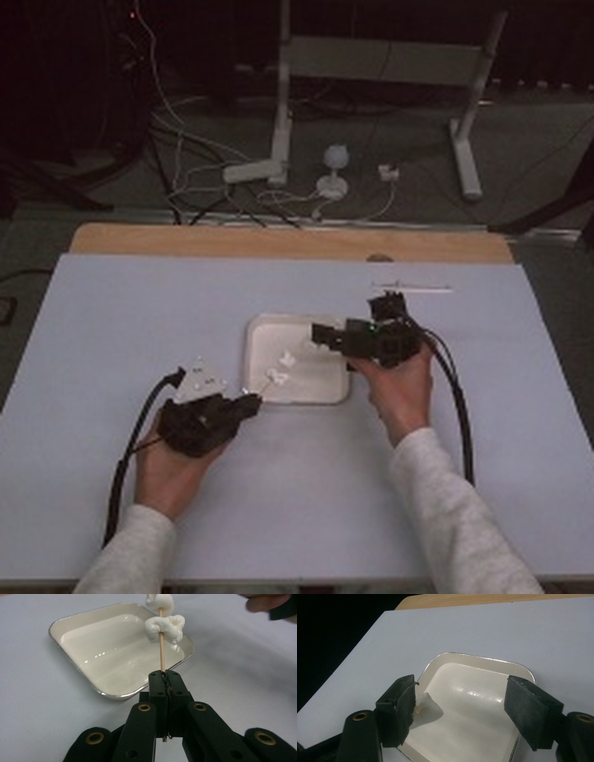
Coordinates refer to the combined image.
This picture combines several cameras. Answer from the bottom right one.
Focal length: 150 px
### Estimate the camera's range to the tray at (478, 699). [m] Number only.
0.192

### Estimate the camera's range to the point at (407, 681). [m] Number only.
0.090

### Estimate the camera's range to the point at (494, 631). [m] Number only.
0.243

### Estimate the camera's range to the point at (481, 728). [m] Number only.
0.172

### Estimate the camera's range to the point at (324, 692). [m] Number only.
0.386

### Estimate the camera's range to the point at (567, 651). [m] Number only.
0.177

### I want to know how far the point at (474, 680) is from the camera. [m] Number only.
0.209

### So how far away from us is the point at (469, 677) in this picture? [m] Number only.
0.215

